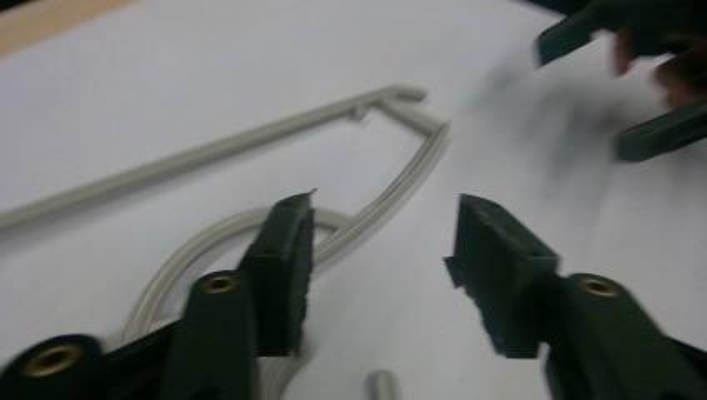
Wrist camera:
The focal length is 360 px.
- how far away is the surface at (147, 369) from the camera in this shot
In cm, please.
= 6.2
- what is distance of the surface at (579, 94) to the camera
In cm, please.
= 31.7
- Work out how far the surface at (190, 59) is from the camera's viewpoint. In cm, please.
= 29.3
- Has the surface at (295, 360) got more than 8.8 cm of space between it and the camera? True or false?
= true
